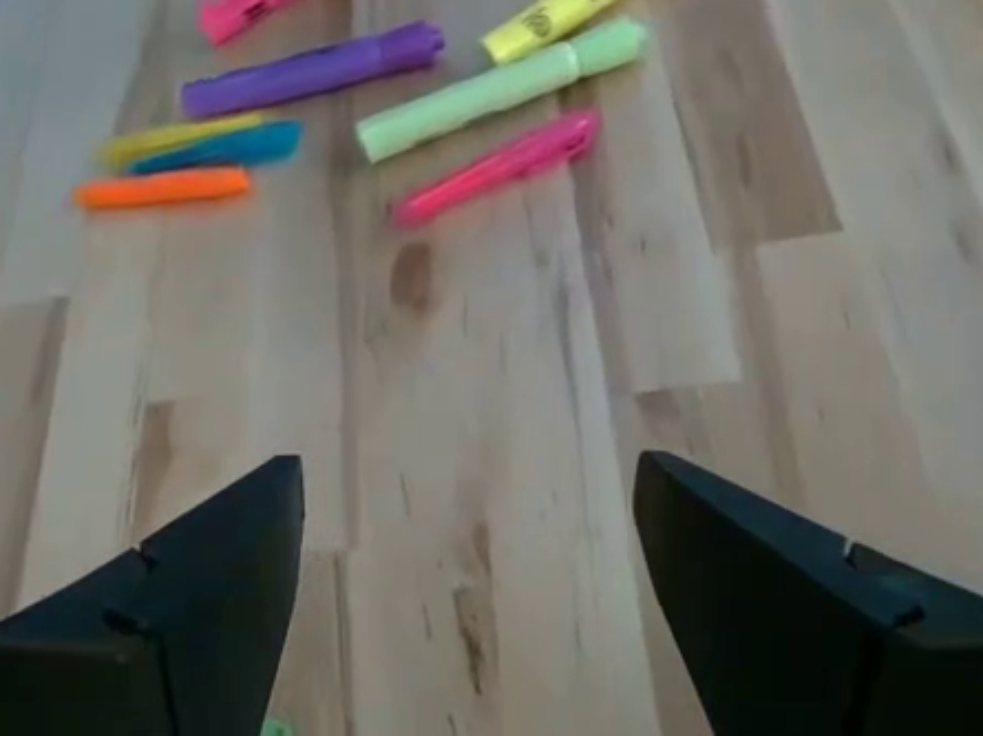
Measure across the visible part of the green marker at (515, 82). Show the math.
Real size: about 12.2 cm
Edge pixels: (360, 144), (646, 31)
Size in the image = sqrt((646 - 360)^2 + (144 - 31)^2) = 308 px
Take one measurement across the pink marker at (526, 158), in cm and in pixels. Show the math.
Real size: about 8.8 cm
Edge pixels: (396, 223), (599, 122)
Size in the image = sqrt((599 - 396)^2 + (223 - 122)^2) = 227 px
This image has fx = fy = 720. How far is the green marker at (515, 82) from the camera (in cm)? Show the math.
Depth = focal length * real size / size in the image = 720 * 12.2 / 308 = 28.5 cm
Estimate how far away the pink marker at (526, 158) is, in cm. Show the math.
Depth = focal length * real size / size in the image = 720 * 8.8 / 227 = 27.9 cm
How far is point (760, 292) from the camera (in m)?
0.242
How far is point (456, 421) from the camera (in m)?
0.250
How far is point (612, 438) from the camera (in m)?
0.234
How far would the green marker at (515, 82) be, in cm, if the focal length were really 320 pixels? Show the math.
Depth = focal length * real size / size in the image = 320 * 12.2 / 308 = 12.7 cm
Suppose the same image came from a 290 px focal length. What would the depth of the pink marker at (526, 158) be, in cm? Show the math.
Depth = focal length * real size / size in the image = 290 * 8.8 / 227 = 11.2 cm
